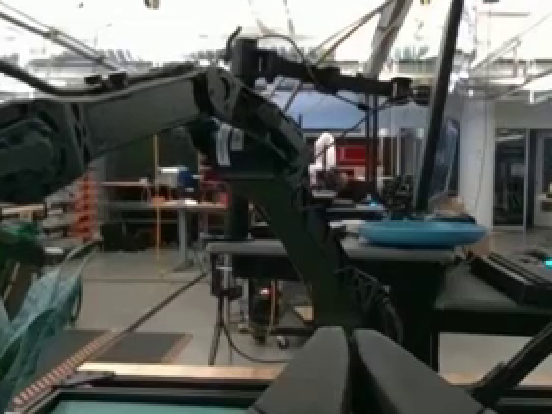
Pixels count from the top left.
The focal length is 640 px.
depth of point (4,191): 36 cm
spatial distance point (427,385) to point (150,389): 97 cm
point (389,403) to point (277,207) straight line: 48 cm
